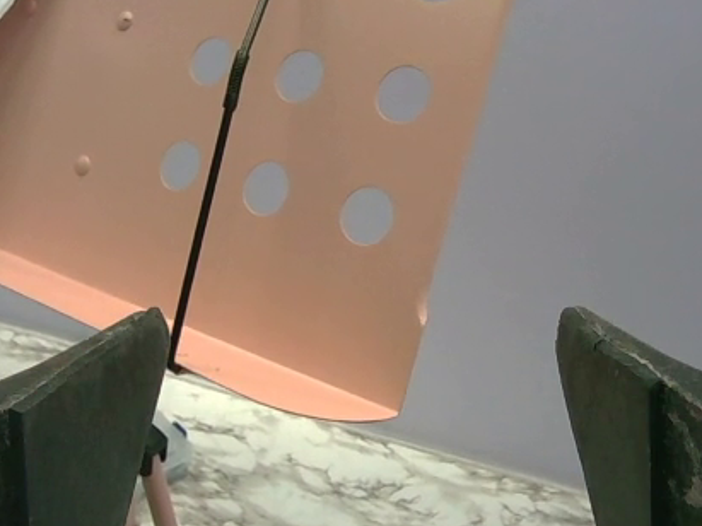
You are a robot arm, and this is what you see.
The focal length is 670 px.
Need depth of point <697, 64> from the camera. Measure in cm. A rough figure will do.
Maybe 67 cm.
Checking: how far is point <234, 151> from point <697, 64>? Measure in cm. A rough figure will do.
Estimated: 60 cm.
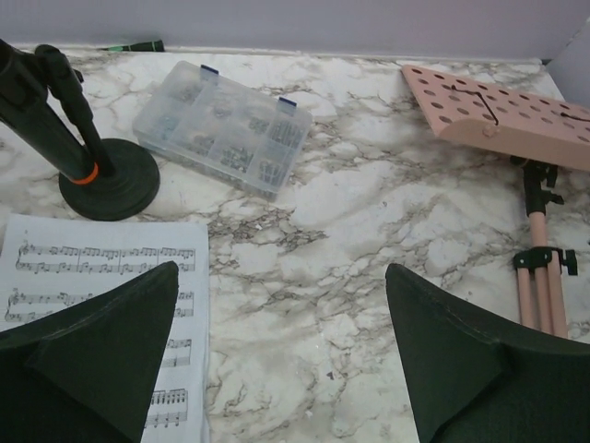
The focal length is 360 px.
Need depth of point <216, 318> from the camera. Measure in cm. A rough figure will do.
Maybe 40 cm.
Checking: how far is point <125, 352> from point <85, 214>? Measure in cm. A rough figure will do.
Estimated: 37 cm.
